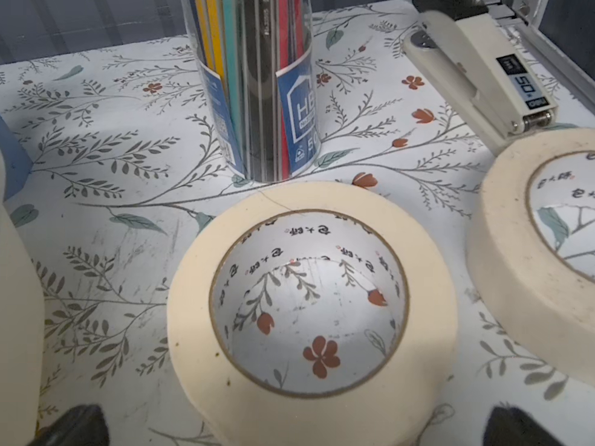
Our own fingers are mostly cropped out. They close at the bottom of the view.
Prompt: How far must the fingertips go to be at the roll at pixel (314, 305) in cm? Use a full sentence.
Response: The gap between the jaw tips and the roll at pixel (314, 305) is about 10.9 centimetres.

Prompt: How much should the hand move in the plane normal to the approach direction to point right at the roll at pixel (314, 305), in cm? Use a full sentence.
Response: The sideways and vertical offset from the gripper's axis to the roll at pixel (314, 305) is 0.6 centimetres right and 4.8 centimetres down.

